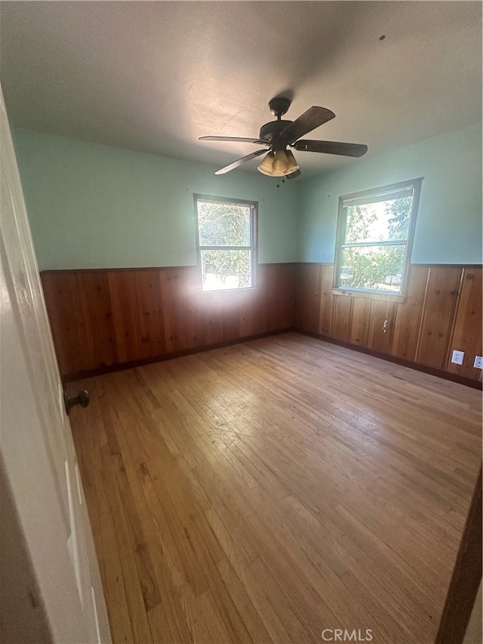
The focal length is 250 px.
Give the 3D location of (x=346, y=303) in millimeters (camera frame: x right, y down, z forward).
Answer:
(1514, -273, 3664)

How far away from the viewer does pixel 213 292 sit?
3.59 m

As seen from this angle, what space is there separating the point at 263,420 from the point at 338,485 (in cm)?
73

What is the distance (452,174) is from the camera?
98.9 inches

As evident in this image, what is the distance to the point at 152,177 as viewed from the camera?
2914 mm

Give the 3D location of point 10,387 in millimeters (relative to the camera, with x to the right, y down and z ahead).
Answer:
(-231, 66, 253)

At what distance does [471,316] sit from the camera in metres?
2.54

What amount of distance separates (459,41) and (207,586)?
3.01 meters

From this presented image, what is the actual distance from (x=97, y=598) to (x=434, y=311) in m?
3.40

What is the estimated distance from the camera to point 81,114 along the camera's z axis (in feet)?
6.76

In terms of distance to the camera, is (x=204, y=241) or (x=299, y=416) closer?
(x=299, y=416)

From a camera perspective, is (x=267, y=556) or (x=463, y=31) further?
(x=463, y=31)

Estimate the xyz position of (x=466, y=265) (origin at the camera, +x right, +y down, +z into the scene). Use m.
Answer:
(2.24, -0.56, 2.52)

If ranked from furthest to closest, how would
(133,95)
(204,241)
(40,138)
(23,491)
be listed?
(204,241) → (40,138) → (133,95) → (23,491)

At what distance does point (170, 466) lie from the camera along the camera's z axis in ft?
5.36

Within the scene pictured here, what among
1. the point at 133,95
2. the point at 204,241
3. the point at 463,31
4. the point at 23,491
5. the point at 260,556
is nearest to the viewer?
the point at 23,491

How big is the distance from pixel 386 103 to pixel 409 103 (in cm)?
19

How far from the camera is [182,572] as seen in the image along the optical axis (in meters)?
1.09

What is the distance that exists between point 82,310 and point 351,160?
3646mm

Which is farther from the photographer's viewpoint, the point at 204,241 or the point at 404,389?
the point at 204,241

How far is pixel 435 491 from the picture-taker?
1.45 metres

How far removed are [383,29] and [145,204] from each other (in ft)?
8.06

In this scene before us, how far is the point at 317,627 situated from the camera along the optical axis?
933mm
